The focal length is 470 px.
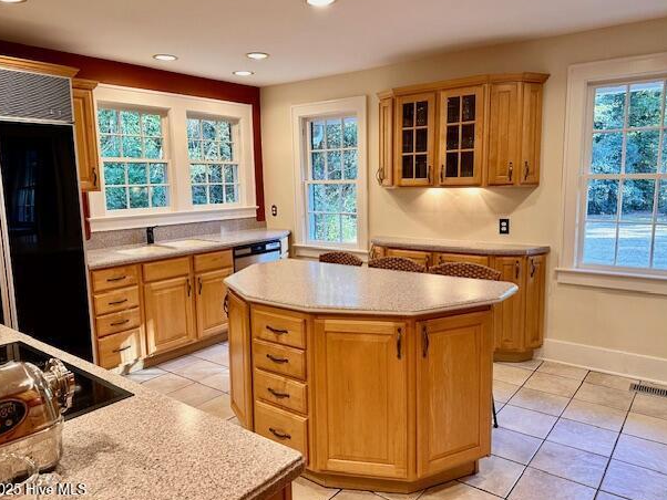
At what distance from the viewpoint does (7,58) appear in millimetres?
2753

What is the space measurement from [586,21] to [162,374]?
3.97 metres

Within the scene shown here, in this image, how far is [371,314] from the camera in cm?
204

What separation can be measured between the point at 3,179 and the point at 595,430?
371 cm

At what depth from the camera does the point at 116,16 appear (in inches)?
113

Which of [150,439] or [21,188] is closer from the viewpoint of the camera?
[150,439]

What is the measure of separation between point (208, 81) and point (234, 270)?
1925mm

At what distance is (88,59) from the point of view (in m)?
3.77

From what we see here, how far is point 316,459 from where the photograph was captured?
2201 mm

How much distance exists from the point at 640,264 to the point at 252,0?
318 centimetres

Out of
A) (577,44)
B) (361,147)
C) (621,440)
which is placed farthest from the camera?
(361,147)

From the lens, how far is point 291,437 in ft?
7.39

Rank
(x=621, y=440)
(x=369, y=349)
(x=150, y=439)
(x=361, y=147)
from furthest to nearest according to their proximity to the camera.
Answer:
(x=361, y=147) → (x=621, y=440) → (x=369, y=349) → (x=150, y=439)

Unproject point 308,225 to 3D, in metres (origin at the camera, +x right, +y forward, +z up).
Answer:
(-0.27, 5.22, 0.27)

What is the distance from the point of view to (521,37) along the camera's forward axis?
3.52 metres

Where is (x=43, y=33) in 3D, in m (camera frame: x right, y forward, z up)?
(-1.97, 3.19, 1.47)

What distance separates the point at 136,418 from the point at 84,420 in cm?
11

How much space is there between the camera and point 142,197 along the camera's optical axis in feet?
14.2

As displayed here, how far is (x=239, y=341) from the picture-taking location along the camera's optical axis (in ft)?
8.18

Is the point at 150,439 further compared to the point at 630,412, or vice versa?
the point at 630,412

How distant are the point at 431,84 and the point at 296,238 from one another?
2206mm

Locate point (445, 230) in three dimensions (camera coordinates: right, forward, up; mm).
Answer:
(995, 4221, 172)
